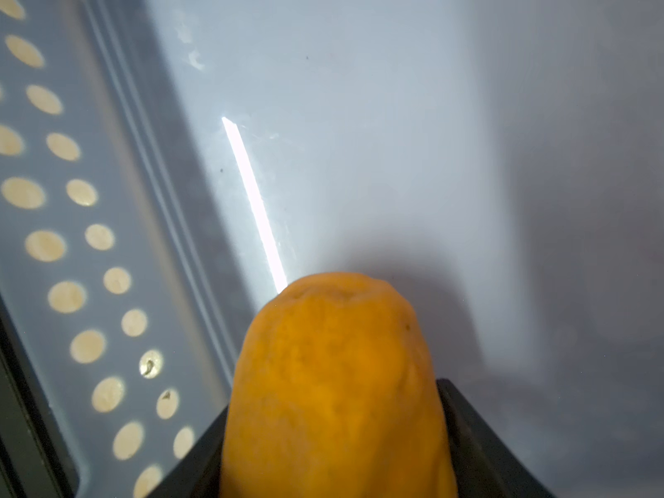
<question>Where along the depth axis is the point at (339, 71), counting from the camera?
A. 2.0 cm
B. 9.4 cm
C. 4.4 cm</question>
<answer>B</answer>
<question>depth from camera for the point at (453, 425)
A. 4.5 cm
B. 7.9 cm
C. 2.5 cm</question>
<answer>B</answer>
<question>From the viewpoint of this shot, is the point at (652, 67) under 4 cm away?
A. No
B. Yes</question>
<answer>A</answer>
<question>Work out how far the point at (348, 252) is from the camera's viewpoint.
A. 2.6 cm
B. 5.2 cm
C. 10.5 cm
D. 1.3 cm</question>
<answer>C</answer>
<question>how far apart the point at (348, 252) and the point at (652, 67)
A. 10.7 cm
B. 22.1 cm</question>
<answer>A</answer>
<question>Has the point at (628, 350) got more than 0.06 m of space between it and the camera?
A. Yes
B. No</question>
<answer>A</answer>
